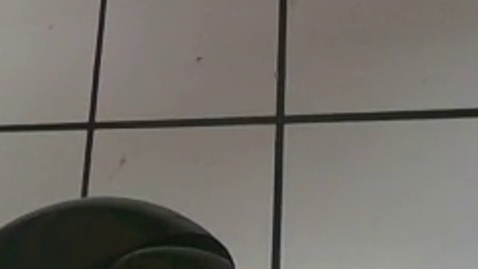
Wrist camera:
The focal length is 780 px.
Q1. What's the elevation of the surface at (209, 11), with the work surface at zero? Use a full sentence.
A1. Relative to the work surface, the height of the surface at (209, 11) is 0 millimetres.

